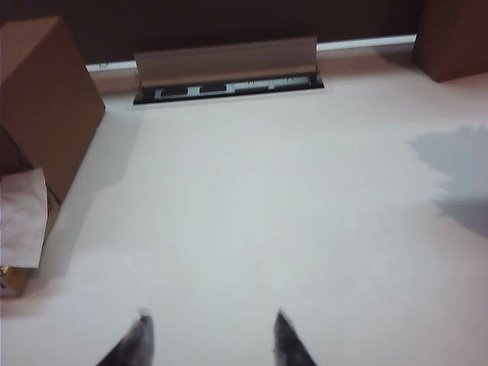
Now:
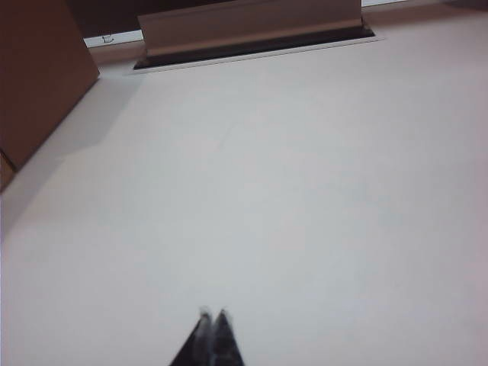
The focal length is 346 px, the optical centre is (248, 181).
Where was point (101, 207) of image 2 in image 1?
[133, 236]
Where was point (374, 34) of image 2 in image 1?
[323, 86]
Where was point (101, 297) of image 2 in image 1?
[147, 300]
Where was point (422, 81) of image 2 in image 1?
[351, 139]
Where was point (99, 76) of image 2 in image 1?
[105, 109]
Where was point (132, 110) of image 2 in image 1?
[140, 149]
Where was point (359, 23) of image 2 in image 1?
[314, 69]
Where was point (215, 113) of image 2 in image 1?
[205, 157]
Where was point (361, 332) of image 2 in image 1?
[295, 317]
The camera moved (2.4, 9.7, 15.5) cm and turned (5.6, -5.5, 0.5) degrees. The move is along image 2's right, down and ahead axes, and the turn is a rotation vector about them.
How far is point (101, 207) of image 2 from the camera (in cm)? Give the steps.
Same point in image 1: (133, 236)
Lens distortion: small
Without the rotation = (133, 236) rotated by (-5.6, 5.5, -0.5) degrees = (168, 270)
Disparity in x = 168 − 101 = 67 px
Pixels from centre = 168 − 248 = -80 px
Depth = (focal length × move right − pixels from centre × move ahead) / disparity = (346 × 2.4 − (-80) × 15.5) / 67 = (830.4 − (-1240)) / 67 = 2070.4 / 67 = 30.9 cm
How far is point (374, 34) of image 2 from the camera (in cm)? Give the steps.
Same point in image 1: (323, 86)
Lens distortion: small
Without the rotation = (323, 86) rotated by (-5.6, 5.5, -0.5) degrees = (356, 119)
Disparity in y = 119 − 34 = 85 px
Pixels from centre = 119 − 181 = -62 px
Depth = (focal length × move down − pixels from centre × move ahead) / disparity = (346 × 9.7 − (-62) × 15.5) / 85 = (3356.2 − (-961)) / 85 = 4317.2 / 85 = 50.8 cm
